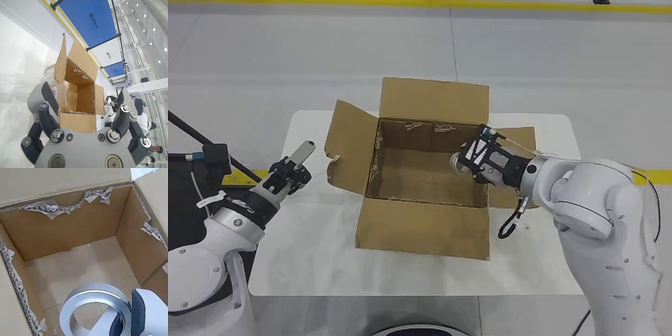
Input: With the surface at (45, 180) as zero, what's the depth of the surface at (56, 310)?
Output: 5.9 cm
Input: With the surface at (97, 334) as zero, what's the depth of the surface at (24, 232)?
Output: 26.5 cm
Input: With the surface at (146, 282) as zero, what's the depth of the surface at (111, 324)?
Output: -27.2 cm
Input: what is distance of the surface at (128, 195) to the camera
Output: 34.6 cm
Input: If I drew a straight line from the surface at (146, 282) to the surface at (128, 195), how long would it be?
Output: 18.0 cm
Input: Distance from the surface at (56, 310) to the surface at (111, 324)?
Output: 29.9 cm
